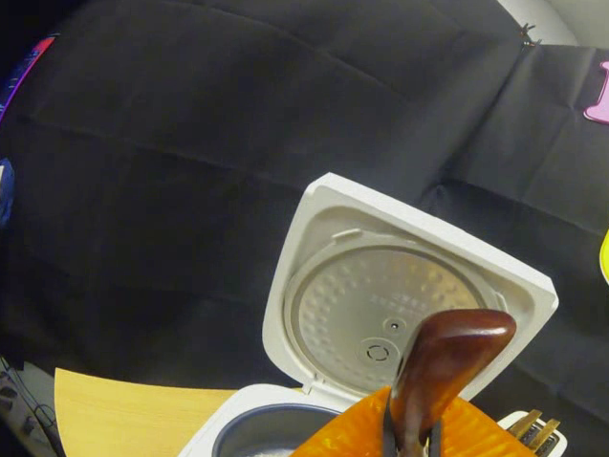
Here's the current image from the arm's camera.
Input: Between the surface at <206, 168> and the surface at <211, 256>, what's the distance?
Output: 0.238 m
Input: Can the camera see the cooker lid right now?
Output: yep
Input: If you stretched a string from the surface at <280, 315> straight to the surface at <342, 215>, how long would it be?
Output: 0.123 m
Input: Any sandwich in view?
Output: nope
